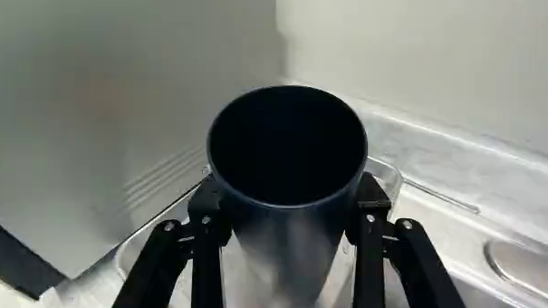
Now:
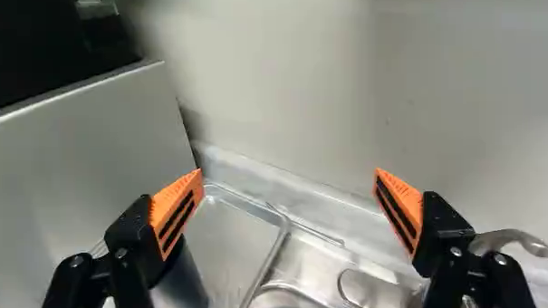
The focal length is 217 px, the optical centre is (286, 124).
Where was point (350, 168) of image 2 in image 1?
[518, 97]
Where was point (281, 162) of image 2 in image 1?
[391, 97]
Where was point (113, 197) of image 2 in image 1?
[197, 99]
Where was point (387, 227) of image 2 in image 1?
out of view
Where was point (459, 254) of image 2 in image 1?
on the gripper
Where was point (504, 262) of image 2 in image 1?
on the gripper
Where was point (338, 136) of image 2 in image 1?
[514, 43]
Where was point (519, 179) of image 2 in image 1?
out of view
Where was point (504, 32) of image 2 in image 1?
out of view
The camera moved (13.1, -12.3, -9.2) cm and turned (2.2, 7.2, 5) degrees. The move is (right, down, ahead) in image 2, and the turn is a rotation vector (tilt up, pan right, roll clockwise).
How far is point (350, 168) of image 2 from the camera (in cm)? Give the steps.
Same point in image 1: (518, 97)
Lens distortion: too large to triangulate
Depth ≈ 38.6 cm
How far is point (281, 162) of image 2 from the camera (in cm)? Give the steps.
Same point in image 1: (391, 97)
Lens distortion: small
With the camera's turn undone = (391, 97) rotated by (-2.2, -7.2, -5) degrees = (357, 99)
Disparity in x = 357 - 281 = 76 px
Pixels from centre = 357 - 286 = 71 px
Depth = (focal length × move right - pixels from centre × move ahead) / disparity = (217 × 13.1 - 71 × (-9.2)) / 76 = (2842.7 - (-653.2)) / 76 = 3495.9 / 76 = 46.0 cm
